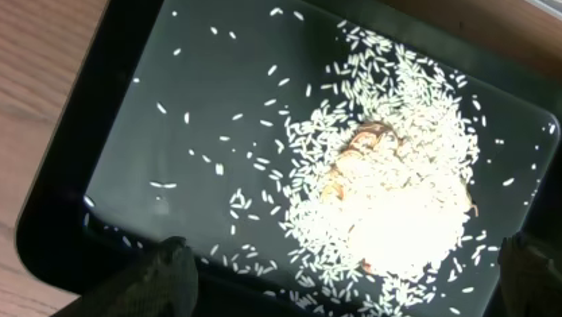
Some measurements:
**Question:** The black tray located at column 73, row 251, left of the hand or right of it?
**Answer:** left

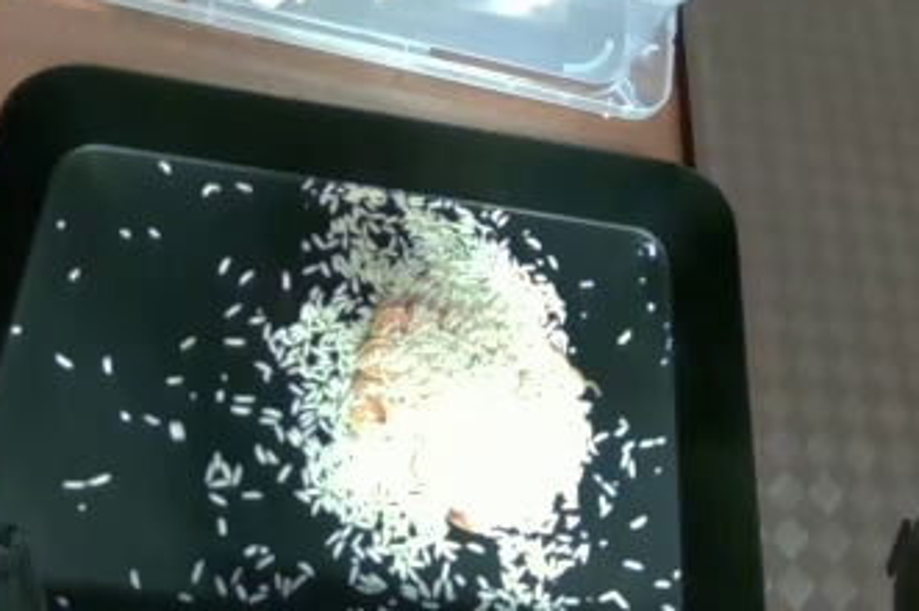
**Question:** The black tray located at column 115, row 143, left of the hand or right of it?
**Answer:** left

